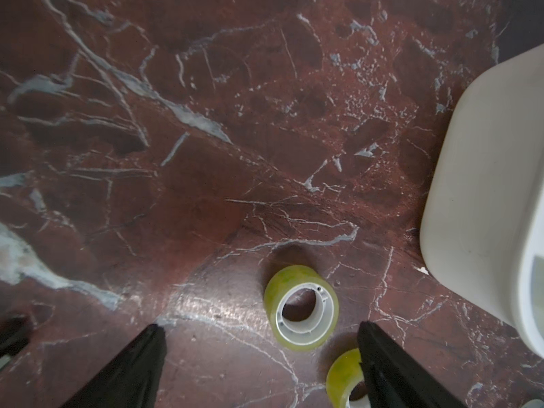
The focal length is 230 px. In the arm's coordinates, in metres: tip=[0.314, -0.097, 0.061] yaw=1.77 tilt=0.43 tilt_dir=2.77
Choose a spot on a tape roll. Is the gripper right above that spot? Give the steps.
Tape roll: at (303, 335)
Spot straight below the gripper: (243, 282)
Error right in the image ≈ 0.034 m
Error up in the image ≈ -0.028 m
Image right, in the arm's axes = (cos(yaw), sin(yaw)) = (cos(1.77), sin(1.77)) = (-0.198, 0.980)
Image up, in the arm's axes = (-sin(yaw), cos(yaw)) = (-0.980, -0.198)
Move = error right · image right + error up · image up = 0.034 · (-0.198, 0.980) + (-0.028) · (-0.980, -0.198) = (0.021, 0.039) m
New position = tip + move = (0.314, -0.097) + (0.021, 0.039) = (0.335, -0.058) m
Length of the move = √(0.021² + 0.039²) = 0.044 m
Lined up (within 0.02 m)? 0.044 ≥ 0.02, so no
